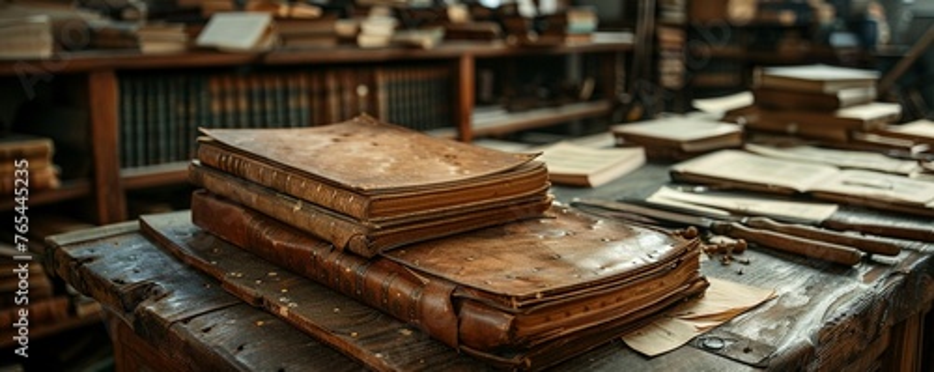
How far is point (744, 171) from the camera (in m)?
1.731
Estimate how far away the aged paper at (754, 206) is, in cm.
147.7
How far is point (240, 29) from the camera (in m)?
2.697
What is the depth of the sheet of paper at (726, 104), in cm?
275.8
